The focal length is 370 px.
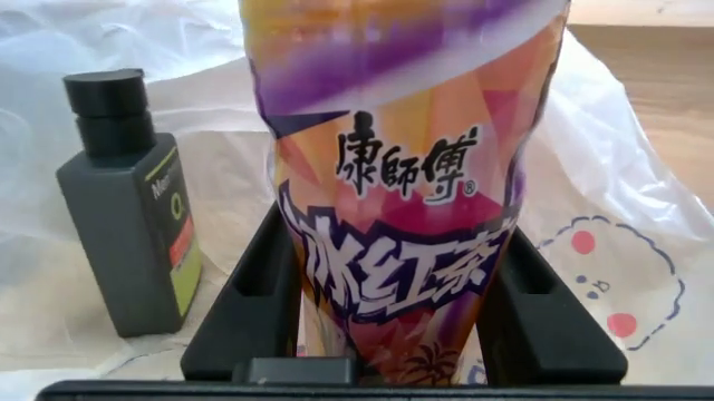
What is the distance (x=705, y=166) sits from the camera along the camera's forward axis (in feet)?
0.93

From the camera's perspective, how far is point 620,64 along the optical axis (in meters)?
0.27

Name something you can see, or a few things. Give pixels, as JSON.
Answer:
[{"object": "shopping bag", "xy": [602, 223]}, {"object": "iced tea bottle", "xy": [402, 189]}, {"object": "dark grey bottle", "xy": [132, 206]}]

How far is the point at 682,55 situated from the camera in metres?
0.26

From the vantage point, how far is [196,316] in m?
0.19
